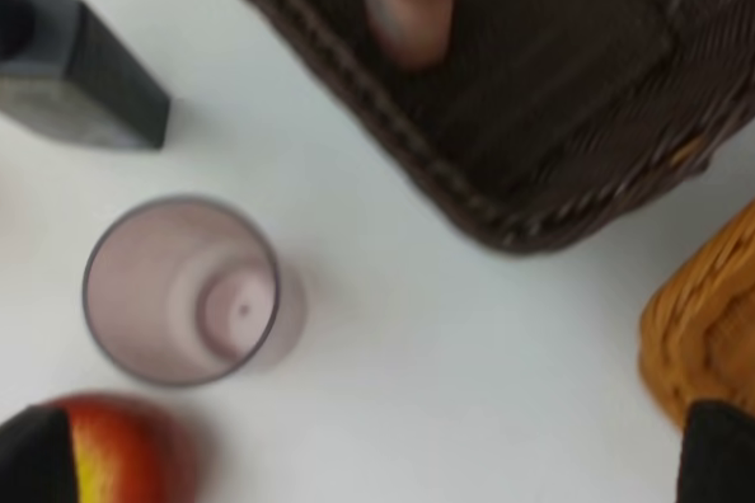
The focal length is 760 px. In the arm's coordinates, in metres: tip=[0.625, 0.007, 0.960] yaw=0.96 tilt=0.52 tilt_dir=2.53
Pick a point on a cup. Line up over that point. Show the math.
Cup: pixel (181, 292)
Where the gripper would land: (367, 378)
Gap right in the picture ≈ -0.083 m
Gap up in the picture ≈ 0.040 m
Picture right, in the arm's axes = (cos(yaw), sin(yaw)) = (cos(0.96), sin(0.96)) = (0.574, 0.819)
Picture up, in the arm's axes = (-sin(yaw), cos(yaw)) = (-0.819, 0.574)
Move = gap right × picture right + gap up × picture up = -0.083 × (0.574, 0.819) + 0.040 × (-0.819, 0.574) = (-0.080, -0.045) m
Target = tip + move = (0.625, 0.007) + (-0.080, -0.045) = (0.545, -0.038) m
Length of the move = √((-0.080)² + (-0.045)²) = 0.092 m
Already lined up (within 0.02 m)? 0.092 ≥ 0.02, so no
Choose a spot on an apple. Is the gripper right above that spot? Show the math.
Apple: pixel (122, 473)
Where the gripper would land: (367, 378)
Gap right in the picture ≈ -0.093 m
Gap up in the picture ≈ -0.031 m
Picture right, in the arm's axes = (cos(yaw), sin(yaw)) = (cos(0.96), sin(0.96)) = (0.574, 0.819)
Picture up, in the arm's axes = (-sin(yaw), cos(yaw)) = (-0.819, 0.574)
Move = gap right × picture right + gap up × picture up = -0.093 × (0.574, 0.819) + (-0.031) × (-0.819, 0.574) = (-0.028, -0.094) m
Target = tip + move = (0.625, 0.007) + (-0.028, -0.094) = (0.597, -0.087) m
Length of the move = √((-0.028)² + (-0.094)²) = 0.098 m
Lined up (within 0.02 m)? 0.098 ≥ 0.02, so no
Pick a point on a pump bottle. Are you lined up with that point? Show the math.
Pump bottle: pixel (59, 71)
Where the gripper would land: (367, 378)
Gap right in the picture ≈ -0.108 m
Gap up in the picture ≈ 0.112 m
Picture right, in the arm's axes = (cos(yaw), sin(yaw)) = (cos(0.96), sin(0.96)) = (0.574, 0.819)
Picture up, in the arm's axes = (-sin(yaw), cos(yaw)) = (-0.819, 0.574)
Move = gap right × picture right + gap up × picture up = -0.108 × (0.574, 0.819) + 0.112 × (-0.819, 0.574) = (-0.154, -0.024) m
Target = tip + move = (0.625, 0.007) + (-0.154, -0.024) = (0.471, -0.017) m
Length of the move = √((-0.154)² + (-0.024)²) = 0.156 m
Lined up (within 0.02 m)? 0.156 ≥ 0.02, so no
